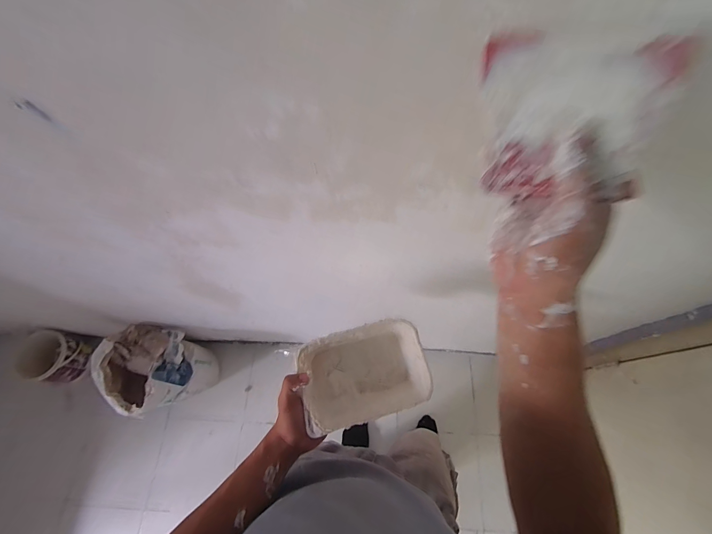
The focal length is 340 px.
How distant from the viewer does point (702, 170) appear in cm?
65.9

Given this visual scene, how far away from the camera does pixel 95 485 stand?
127.0 centimetres

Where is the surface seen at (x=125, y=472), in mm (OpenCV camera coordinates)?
(-872, 778, 1269)

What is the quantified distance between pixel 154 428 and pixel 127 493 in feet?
0.740

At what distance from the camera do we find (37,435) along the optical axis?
134.9cm

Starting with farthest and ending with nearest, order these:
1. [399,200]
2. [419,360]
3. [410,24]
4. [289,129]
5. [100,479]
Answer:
[100,479]
[419,360]
[399,200]
[289,129]
[410,24]

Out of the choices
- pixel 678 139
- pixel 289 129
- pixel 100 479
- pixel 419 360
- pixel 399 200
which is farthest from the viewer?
pixel 100 479

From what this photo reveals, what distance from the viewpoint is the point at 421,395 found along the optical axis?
0.476 meters

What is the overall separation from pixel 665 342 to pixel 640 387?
157 millimetres

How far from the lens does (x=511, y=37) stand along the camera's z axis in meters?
0.231

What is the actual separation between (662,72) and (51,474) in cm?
207.1

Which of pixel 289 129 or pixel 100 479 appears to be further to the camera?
pixel 100 479

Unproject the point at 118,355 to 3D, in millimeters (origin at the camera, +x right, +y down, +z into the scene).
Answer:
(-746, 278, 1055)

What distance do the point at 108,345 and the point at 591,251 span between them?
1234mm

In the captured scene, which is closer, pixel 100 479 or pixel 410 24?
pixel 410 24

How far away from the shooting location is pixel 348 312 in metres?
0.876

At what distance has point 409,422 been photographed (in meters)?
1.282

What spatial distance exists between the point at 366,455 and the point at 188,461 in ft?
3.368

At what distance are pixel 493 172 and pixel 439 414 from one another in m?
1.233

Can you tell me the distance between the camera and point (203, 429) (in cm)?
130.1

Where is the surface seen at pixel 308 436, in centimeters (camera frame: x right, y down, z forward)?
(-6.5, 23.4, 46.2)

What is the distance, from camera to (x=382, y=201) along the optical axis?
440mm

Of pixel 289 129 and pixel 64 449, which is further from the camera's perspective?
pixel 64 449
